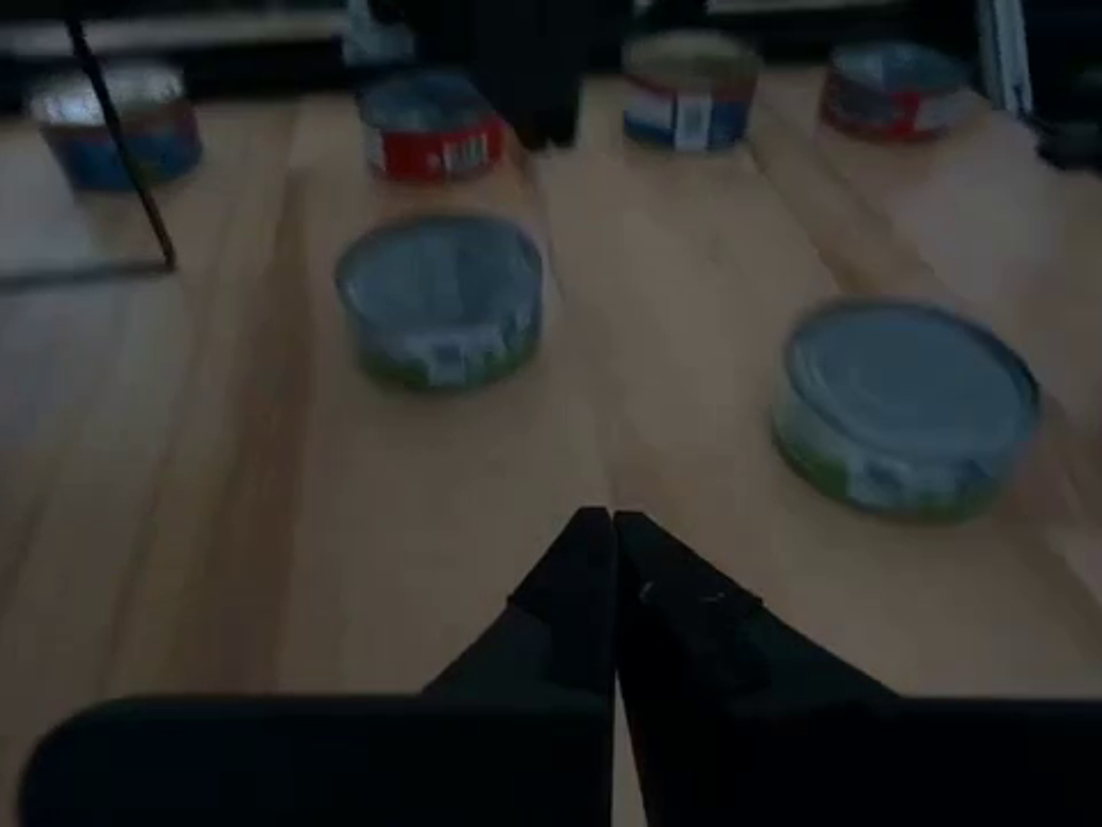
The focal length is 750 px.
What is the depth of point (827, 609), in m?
0.226
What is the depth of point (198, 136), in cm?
44.9
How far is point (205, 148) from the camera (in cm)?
45.8
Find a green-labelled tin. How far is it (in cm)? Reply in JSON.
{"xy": [905, 414], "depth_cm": 24.3}
